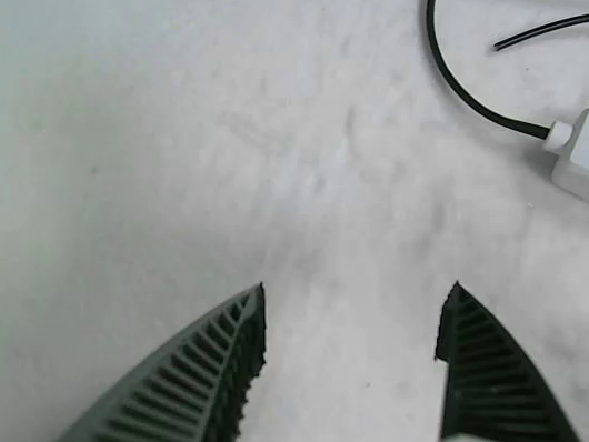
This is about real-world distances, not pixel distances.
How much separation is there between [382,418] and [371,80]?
0.114 m

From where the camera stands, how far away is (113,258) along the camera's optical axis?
178mm

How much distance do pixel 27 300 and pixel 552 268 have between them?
178mm

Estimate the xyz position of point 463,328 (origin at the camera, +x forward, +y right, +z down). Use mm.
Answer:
(119, 39, 25)

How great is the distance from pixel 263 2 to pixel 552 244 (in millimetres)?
134

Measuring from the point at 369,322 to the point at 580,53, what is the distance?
0.394 ft

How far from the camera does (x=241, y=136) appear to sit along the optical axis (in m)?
0.182

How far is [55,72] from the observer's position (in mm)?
193

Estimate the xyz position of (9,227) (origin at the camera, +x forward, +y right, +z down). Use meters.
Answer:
(0.184, -0.104, 0.002)

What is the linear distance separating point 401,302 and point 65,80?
15.0 centimetres

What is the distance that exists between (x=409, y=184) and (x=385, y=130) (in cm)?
2.1

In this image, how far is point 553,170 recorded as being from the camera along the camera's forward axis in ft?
0.540

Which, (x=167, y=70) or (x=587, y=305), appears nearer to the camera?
(x=587, y=305)

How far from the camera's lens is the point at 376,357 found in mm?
165

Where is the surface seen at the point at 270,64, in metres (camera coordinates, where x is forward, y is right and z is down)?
(0.186, -0.009, -0.058)

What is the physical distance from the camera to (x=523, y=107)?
0.580ft

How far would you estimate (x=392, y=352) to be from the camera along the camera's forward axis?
16.5 cm

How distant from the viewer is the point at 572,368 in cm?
16.0

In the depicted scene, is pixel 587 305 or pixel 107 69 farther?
pixel 107 69

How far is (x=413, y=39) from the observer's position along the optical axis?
0.603 feet
